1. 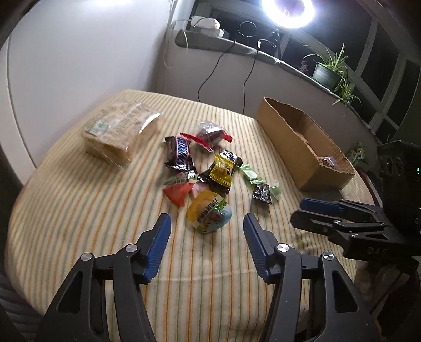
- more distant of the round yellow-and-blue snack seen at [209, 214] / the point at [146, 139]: The point at [146, 139].
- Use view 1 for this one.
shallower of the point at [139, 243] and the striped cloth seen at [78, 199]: The point at [139, 243].
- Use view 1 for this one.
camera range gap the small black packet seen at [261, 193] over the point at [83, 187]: 2.2 inches.
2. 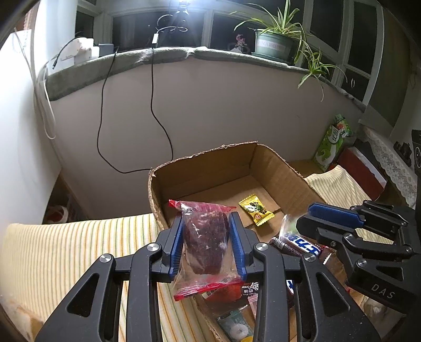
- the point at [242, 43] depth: 32.0 inches.
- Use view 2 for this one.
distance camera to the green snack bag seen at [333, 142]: 24.2 inches.
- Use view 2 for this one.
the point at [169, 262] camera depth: 2.7 inches.
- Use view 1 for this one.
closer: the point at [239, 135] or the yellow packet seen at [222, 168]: The yellow packet seen at [222, 168].
